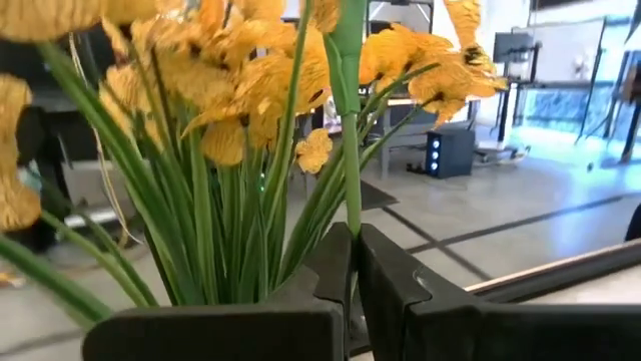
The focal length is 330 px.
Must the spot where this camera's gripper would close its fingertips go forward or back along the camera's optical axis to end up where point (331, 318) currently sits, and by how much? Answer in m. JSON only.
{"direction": "back", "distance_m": 0.075}

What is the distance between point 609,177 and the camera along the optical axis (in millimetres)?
3167

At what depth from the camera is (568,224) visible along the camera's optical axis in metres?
2.293

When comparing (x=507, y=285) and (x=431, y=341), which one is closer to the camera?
(x=431, y=341)

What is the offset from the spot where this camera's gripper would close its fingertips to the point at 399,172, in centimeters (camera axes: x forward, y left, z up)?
(332.1, -78.7, 13.5)

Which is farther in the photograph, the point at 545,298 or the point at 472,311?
the point at 545,298

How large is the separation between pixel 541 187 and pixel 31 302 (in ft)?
12.581

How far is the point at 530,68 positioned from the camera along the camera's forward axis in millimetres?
3443

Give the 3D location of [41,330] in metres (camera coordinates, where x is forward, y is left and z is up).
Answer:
(1.491, 1.310, -0.680)

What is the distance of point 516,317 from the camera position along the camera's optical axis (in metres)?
0.035

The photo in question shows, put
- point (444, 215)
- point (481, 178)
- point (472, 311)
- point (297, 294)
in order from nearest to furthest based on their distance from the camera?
point (472, 311), point (297, 294), point (444, 215), point (481, 178)

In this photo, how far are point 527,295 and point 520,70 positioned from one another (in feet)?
12.623

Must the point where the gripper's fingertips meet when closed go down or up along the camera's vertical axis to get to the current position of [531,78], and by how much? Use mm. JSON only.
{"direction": "up", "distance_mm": 1160}

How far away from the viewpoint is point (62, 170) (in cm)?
241.8

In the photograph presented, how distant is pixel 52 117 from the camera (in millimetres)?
2307

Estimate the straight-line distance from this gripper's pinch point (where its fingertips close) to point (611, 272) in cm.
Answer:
48.3

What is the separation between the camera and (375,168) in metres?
3.525

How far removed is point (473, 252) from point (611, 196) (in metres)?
1.766

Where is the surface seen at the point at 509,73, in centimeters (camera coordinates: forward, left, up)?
(347.3, -200.6, 119.0)

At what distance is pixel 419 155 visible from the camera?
345.9 cm

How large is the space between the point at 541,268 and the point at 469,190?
2732 millimetres

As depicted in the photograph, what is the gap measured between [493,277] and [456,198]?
3.672 feet

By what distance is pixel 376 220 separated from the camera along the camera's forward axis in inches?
94.34

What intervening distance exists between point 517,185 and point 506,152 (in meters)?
0.846

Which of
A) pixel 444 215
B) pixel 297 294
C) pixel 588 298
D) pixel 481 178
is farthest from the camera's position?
pixel 481 178

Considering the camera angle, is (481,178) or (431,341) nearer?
(431,341)

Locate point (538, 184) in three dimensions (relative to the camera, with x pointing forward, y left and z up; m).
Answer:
(3.045, -2.034, -0.001)
